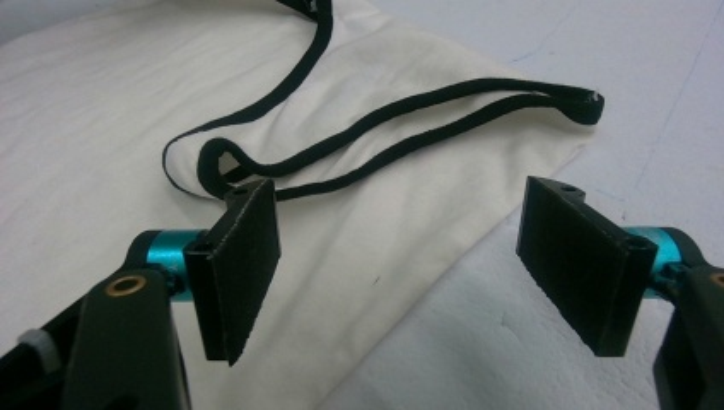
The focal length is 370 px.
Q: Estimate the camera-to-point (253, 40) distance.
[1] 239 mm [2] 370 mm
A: [1]
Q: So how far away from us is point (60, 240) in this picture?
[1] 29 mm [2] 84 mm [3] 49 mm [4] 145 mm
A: [4]
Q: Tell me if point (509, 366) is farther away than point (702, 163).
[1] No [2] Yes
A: [1]
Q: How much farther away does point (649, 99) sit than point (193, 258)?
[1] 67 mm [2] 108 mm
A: [2]
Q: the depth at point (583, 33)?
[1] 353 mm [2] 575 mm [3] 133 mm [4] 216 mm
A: [4]
